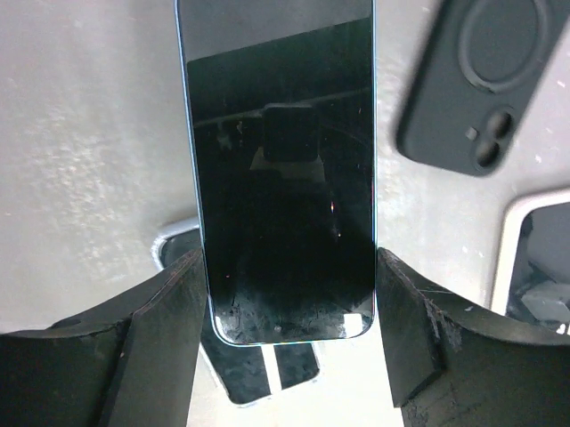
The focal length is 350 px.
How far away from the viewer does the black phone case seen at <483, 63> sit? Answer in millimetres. 192 mm
